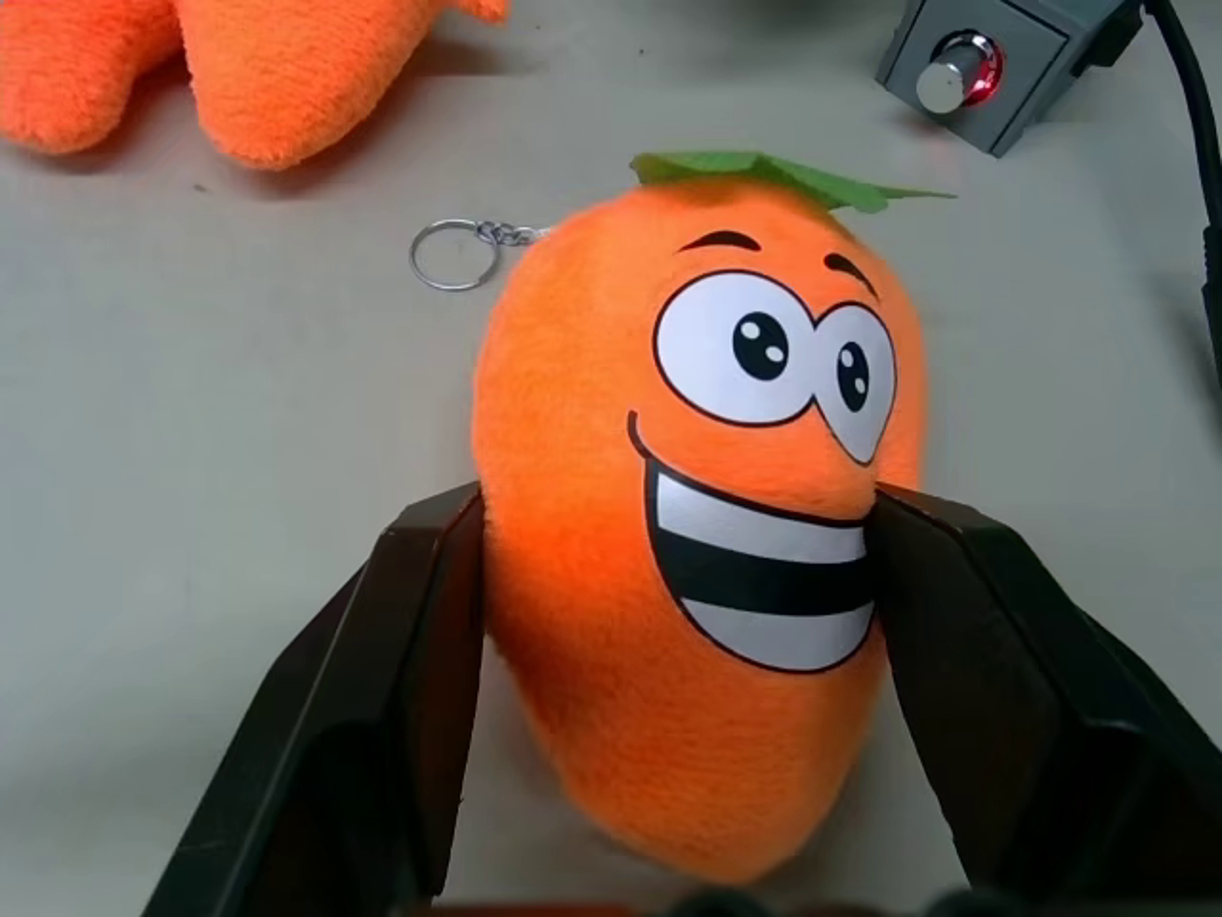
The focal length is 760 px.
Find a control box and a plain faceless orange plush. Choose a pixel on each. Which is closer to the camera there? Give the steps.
Control box: pixel (982, 65), depth ~ 17.3 cm
Plain faceless orange plush: pixel (701, 373), depth ~ 9.2 cm
Comparison: 9.2 < 17.3
Answer: plain faceless orange plush
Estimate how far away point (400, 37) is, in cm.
14.9
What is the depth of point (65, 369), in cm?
12.4
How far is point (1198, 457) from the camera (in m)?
0.146
